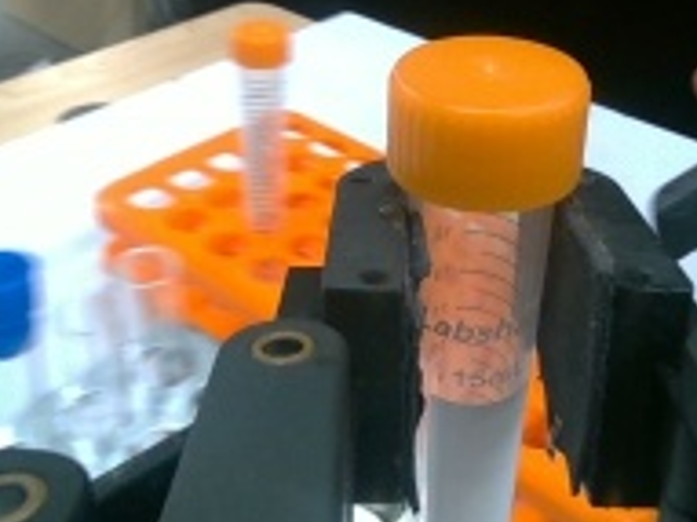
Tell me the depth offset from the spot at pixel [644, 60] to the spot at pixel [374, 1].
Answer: ~11.6 in.
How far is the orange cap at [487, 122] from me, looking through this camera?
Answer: ~3.1 in.
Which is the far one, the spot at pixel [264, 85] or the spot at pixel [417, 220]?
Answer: The spot at pixel [264, 85].
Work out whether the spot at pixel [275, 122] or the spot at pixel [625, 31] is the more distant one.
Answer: The spot at pixel [625, 31].
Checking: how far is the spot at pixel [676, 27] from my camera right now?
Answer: ~41.8 in.
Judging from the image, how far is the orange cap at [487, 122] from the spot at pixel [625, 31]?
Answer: ~45.3 in.
